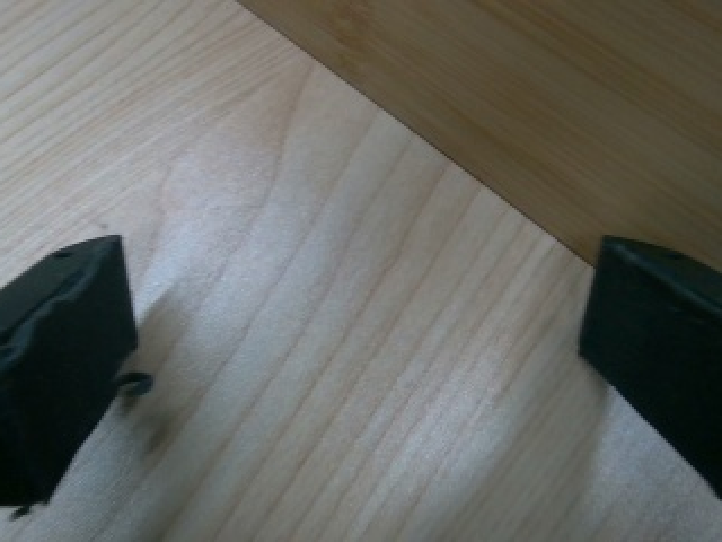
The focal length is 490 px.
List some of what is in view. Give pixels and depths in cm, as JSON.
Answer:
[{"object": "box", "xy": [565, 102], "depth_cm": 8.4}]

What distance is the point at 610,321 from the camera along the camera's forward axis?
3.30 inches

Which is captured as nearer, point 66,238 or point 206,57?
point 66,238

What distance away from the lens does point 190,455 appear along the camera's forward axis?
86 millimetres

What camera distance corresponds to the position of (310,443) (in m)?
0.089

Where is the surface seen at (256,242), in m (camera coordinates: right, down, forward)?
(-0.023, -0.006, 0.103)

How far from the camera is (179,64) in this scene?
120 millimetres

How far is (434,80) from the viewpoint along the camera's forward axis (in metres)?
0.101

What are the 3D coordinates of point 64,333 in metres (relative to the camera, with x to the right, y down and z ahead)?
(-0.040, 0.008, 0.064)

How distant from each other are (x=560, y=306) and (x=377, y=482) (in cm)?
5.1

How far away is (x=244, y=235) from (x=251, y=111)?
0.033 m

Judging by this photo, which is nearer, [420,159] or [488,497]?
[488,497]

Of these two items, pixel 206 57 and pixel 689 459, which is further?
pixel 206 57

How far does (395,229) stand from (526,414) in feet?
0.147

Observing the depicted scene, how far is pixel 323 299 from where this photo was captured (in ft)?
0.327

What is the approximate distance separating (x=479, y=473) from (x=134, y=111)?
10.9cm

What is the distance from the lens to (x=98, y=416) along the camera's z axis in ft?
0.235

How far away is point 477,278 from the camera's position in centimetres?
10.4
